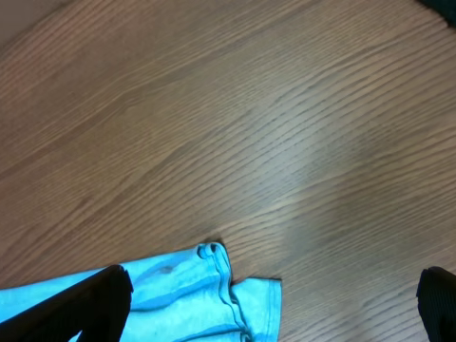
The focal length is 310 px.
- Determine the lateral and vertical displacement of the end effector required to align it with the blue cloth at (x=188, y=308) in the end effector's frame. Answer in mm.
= left 115, down 266
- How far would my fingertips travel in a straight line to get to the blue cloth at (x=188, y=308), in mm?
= 366
